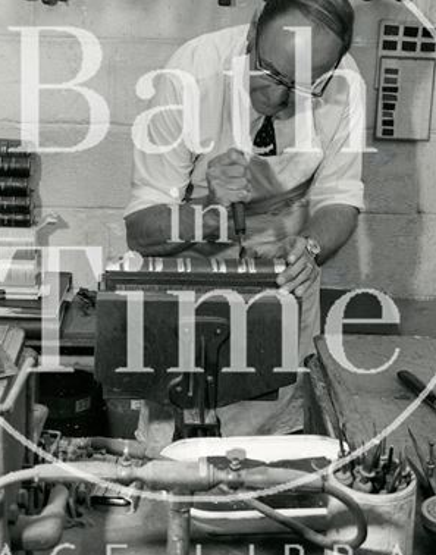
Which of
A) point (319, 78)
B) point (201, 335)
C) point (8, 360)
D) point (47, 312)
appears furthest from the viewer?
point (47, 312)

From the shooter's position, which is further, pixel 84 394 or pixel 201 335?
pixel 84 394

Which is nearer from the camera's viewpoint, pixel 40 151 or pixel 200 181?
pixel 200 181

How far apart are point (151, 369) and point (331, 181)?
111cm

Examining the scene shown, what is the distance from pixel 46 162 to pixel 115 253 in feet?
1.22

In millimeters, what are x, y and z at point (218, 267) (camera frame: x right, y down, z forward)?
(0, -18, 1962)

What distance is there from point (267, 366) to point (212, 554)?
1.58 ft

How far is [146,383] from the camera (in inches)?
76.1

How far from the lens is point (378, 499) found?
143cm

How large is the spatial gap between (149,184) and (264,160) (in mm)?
333

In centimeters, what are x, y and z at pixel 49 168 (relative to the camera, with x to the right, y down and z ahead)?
(-54, -35, 343)

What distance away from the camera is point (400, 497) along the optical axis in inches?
56.4

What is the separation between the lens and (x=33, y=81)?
3.37 meters

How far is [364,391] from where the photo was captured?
2129 millimetres

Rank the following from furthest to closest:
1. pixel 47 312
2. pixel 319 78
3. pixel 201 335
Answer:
1. pixel 47 312
2. pixel 319 78
3. pixel 201 335

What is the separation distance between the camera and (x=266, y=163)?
2.82 m

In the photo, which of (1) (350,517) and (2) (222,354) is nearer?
(1) (350,517)

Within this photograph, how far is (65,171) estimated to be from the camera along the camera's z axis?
11.3ft

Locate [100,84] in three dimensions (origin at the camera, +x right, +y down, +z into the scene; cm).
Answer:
(-37, -61, 338)

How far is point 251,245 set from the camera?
2.77 m

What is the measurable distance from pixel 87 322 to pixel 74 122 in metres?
0.69

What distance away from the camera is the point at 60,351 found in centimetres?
305

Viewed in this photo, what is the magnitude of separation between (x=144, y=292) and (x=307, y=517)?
54 centimetres
